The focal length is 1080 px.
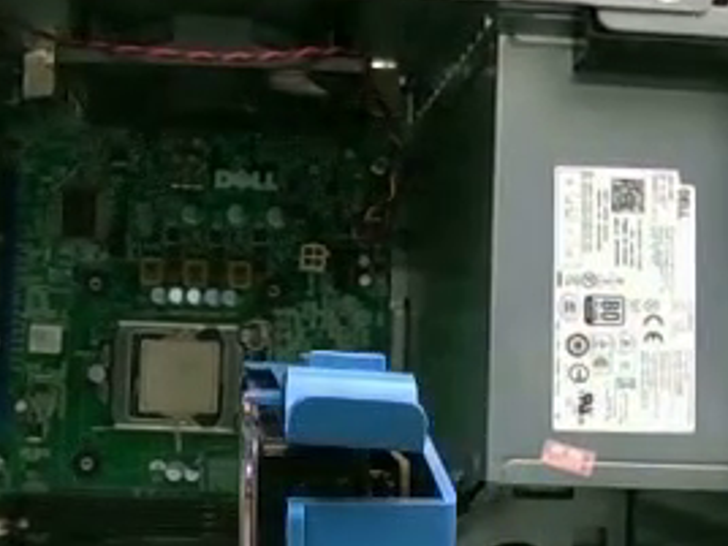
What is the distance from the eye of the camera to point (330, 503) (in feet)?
0.402

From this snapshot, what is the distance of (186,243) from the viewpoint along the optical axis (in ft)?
1.468

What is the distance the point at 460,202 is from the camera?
368 mm

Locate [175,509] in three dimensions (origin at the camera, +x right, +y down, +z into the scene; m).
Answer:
(-0.078, 0.097, 0.433)

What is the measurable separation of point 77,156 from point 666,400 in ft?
0.843

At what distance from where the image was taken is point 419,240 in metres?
0.445

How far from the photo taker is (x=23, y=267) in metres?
0.438

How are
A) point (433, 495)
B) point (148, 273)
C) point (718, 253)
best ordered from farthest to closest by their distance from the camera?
1. point (148, 273)
2. point (718, 253)
3. point (433, 495)

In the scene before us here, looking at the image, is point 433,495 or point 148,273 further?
point 148,273

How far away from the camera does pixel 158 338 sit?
0.438 meters

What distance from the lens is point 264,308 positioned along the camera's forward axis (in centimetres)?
44.8

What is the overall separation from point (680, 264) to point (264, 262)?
0.183 m

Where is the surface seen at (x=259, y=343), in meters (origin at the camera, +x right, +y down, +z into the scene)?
(-0.044, 0.030, 0.445)

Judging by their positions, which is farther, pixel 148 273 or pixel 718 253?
pixel 148 273

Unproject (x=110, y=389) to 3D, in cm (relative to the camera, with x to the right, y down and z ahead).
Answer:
(-10.6, 4.8, 43.7)

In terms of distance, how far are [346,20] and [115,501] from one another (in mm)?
223

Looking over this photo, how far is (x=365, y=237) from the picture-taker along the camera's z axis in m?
0.458

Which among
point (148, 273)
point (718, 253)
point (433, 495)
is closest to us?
point (433, 495)

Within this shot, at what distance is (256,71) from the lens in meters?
0.349

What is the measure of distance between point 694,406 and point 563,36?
0.378 ft

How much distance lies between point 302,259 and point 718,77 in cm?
17.9

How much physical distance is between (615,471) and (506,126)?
4.16 inches
